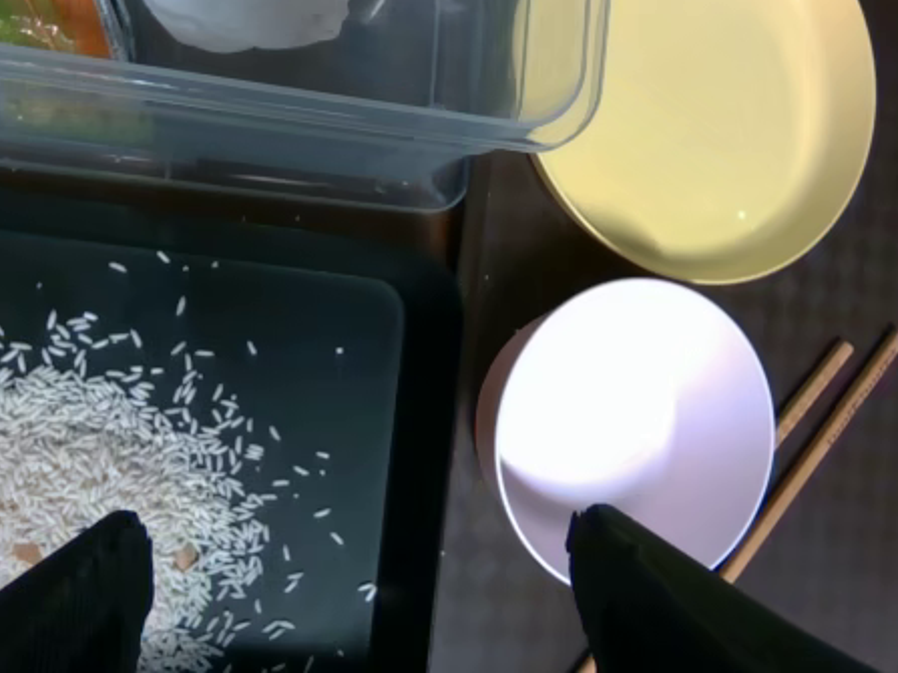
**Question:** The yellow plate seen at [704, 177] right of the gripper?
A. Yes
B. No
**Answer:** A. Yes

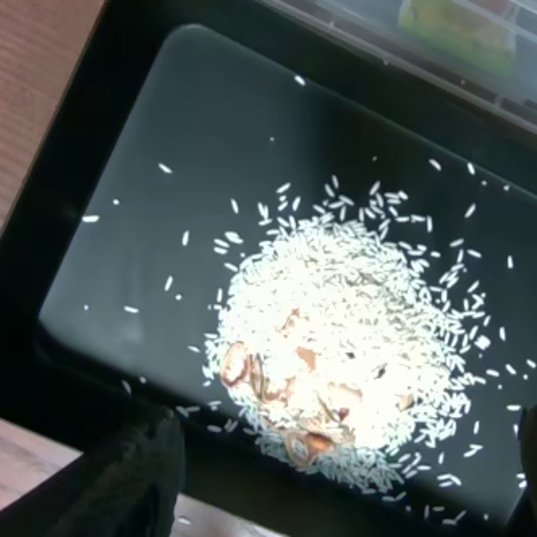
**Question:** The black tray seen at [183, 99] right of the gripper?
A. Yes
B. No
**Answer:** B. No

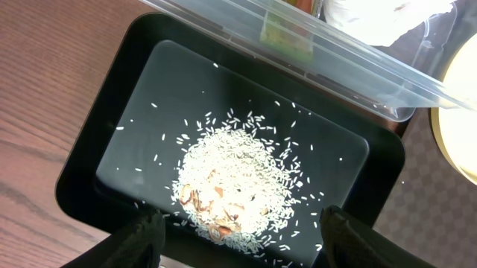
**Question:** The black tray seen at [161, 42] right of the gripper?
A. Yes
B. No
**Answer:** B. No

